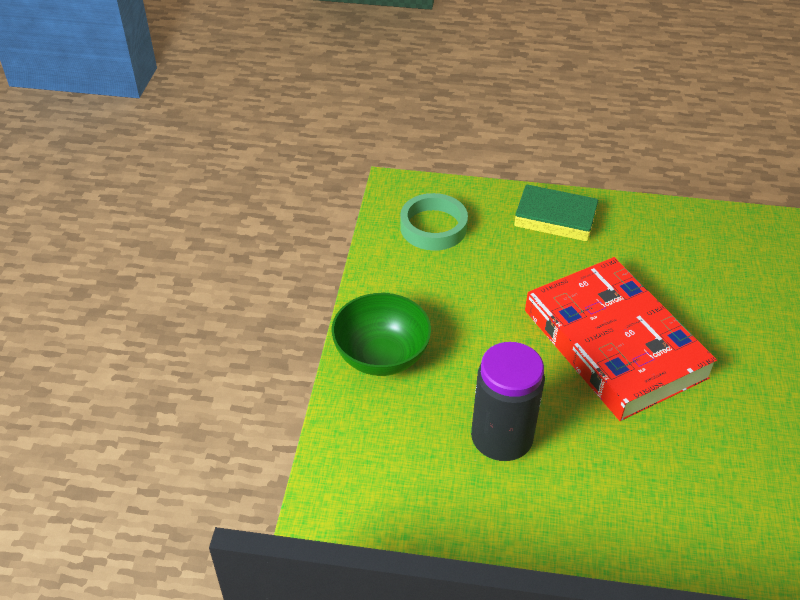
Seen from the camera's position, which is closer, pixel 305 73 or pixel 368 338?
pixel 368 338

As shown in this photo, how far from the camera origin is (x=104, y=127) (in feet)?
9.404

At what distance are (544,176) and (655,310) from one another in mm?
1575

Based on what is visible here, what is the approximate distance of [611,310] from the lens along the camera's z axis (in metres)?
1.192

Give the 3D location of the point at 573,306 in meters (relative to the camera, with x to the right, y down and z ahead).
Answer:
(0.222, 0.008, 1.196)

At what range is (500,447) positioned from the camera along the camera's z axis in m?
1.051

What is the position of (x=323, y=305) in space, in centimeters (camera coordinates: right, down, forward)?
(-19.3, 1.4, 236.0)

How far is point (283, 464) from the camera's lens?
2034 mm

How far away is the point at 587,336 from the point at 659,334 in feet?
0.297

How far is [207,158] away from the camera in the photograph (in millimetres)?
2766

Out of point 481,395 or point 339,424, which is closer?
point 481,395

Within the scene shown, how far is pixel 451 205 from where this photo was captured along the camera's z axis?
53.39 inches

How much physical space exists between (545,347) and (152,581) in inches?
41.72

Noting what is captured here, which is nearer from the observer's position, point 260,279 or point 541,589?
point 541,589

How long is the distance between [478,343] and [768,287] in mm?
415

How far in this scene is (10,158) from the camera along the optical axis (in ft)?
9.050

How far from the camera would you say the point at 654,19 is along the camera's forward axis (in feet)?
10.928
